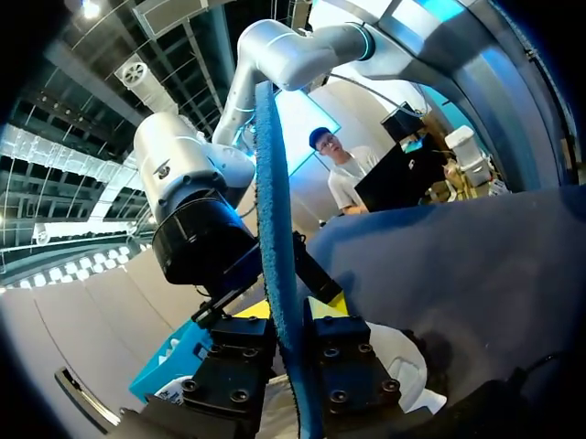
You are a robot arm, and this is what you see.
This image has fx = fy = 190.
Prompt: Which is farther from the spot the photo was taken from, the insole at pixel (273,202) or pixel (141,325)? Answer in a sentence.
Response: Pixel (141,325) is more distant.

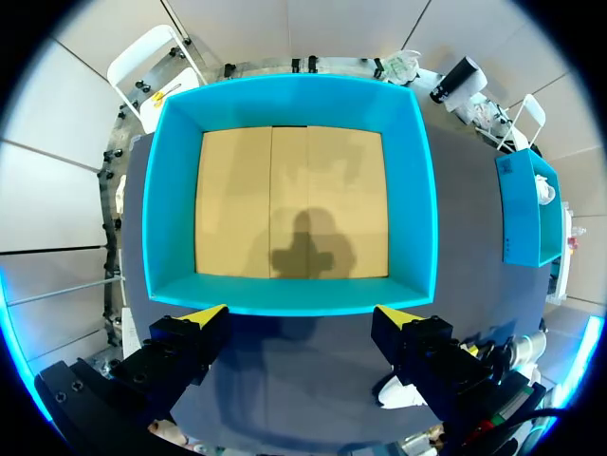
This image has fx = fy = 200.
Prompt: Which is farther from the spot the photo was taken from, pixel (159,245) or pixel (426,307)? Answer in a sentence.
Response: Pixel (426,307) is more distant.

